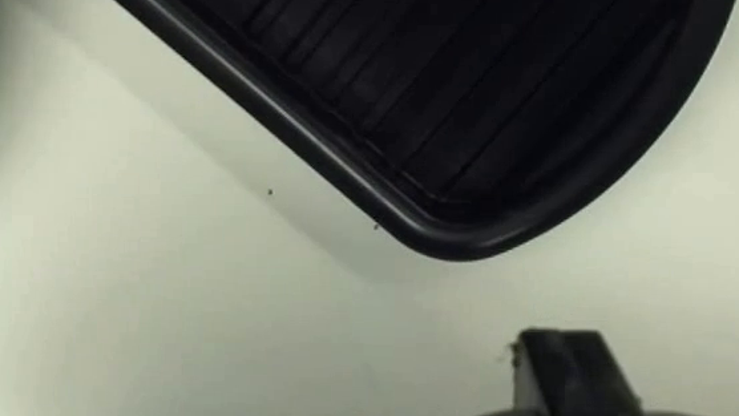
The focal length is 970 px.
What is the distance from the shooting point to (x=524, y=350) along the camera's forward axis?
16.1cm

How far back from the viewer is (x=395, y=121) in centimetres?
35.0

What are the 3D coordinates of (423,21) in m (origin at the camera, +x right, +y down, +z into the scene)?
(0.019, -0.064, 0.344)

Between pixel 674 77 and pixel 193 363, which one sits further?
pixel 193 363

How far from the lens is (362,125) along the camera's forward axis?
35.0cm

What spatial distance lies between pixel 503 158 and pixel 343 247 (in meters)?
0.07

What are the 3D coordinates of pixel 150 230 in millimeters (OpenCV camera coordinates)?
(-80, 9, 359)

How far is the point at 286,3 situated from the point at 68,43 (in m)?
0.08

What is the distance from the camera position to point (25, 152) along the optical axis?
355 millimetres

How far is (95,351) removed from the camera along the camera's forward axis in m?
0.37

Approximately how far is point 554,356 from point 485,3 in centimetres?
21.1

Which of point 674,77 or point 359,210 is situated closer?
point 674,77

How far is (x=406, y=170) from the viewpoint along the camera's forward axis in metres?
0.35

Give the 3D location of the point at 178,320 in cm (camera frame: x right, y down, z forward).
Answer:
(-7.2, 4.3, 36.4)

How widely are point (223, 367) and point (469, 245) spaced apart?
0.11 m

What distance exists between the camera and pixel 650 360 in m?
0.36

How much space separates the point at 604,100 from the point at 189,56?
0.14 metres

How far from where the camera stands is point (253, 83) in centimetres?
32.6

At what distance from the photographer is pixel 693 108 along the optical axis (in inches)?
13.75

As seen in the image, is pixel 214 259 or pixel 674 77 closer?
pixel 674 77

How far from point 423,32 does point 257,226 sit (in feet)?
0.30
